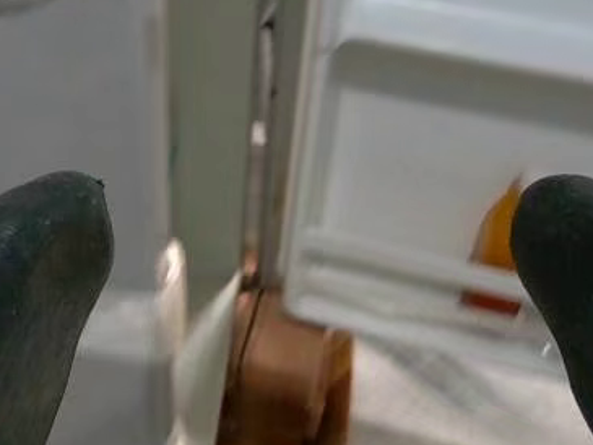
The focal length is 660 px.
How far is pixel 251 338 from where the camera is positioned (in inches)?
33.40

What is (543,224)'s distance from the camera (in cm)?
9.8

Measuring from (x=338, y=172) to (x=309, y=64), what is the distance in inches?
5.21

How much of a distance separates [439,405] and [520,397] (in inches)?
5.08

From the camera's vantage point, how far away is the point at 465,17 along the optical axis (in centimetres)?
51.6

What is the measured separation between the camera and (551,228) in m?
0.096

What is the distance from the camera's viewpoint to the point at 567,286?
0.301ft

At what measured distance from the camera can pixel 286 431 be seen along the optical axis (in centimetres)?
86.7

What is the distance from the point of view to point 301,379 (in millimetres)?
825

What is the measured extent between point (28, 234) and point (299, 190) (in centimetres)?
62.3

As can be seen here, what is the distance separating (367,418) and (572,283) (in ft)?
3.042

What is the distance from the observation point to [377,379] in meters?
1.022

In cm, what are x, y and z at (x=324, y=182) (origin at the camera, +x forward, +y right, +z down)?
(69.7, 2.9, -4.2)

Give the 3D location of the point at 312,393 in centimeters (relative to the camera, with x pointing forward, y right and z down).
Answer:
(83.2, 1.9, 20.8)

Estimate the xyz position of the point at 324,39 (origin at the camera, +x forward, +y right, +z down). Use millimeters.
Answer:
(565, 24, -158)

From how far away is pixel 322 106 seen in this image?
613mm
